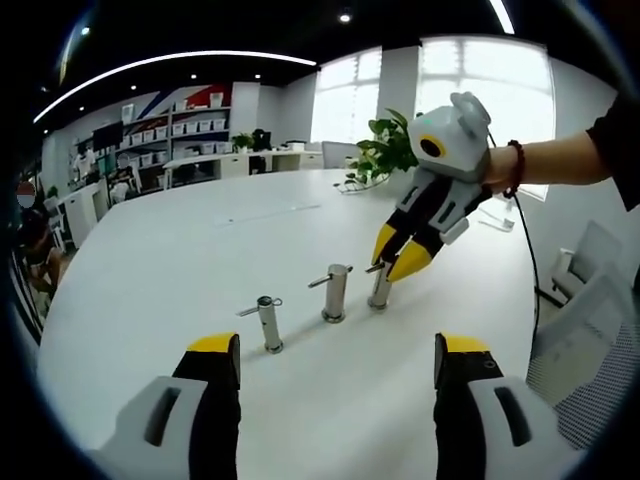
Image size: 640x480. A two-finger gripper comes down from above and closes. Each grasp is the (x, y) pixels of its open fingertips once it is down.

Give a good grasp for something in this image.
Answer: [[233, 332], [292, 320]]

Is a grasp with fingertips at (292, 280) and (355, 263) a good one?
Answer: No

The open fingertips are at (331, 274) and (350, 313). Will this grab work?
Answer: Yes

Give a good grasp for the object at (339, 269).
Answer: [[313, 290], [354, 302]]

